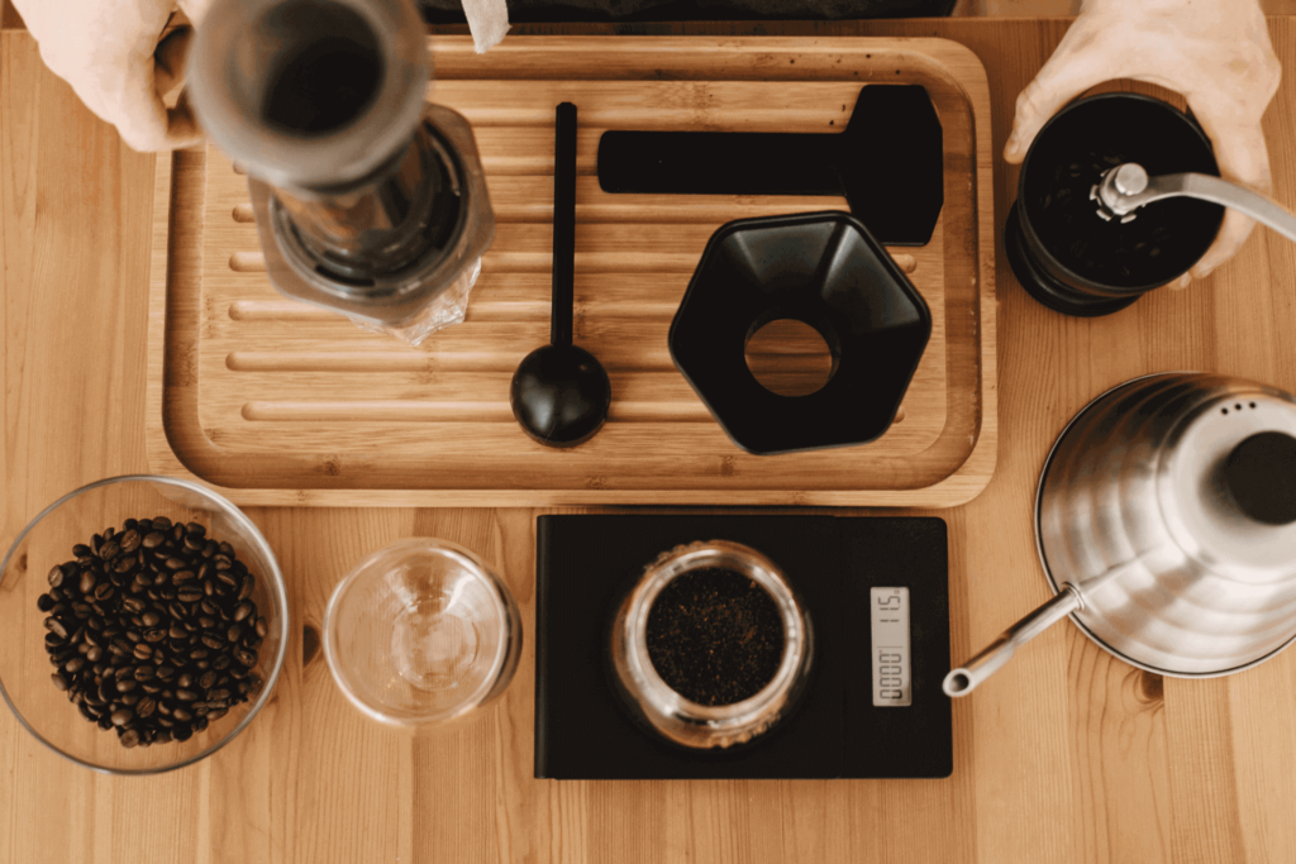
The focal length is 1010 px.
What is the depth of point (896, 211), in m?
0.48
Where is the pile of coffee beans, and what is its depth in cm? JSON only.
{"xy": [155, 631], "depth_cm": 44.0}
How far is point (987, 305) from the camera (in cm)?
48.5
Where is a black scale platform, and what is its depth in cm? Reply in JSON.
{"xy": [839, 648], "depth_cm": 46.6}
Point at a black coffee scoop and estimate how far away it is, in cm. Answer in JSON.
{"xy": [561, 367], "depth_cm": 45.9}
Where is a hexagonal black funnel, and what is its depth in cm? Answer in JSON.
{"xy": [809, 294], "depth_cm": 45.9}
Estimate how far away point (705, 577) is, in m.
0.45
